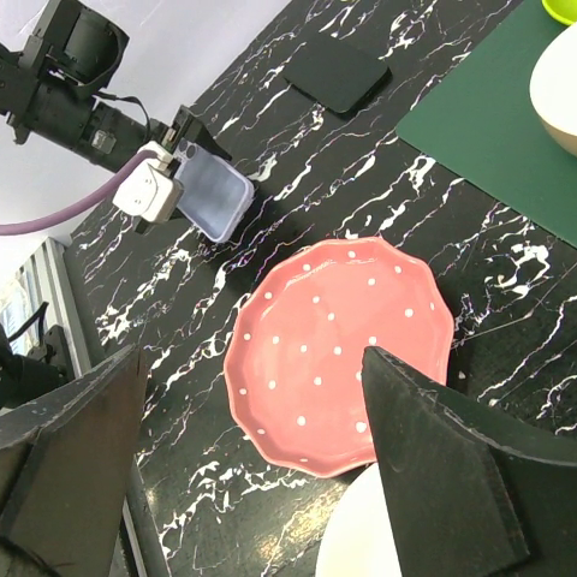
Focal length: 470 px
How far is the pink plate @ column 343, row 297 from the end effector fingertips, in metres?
0.260
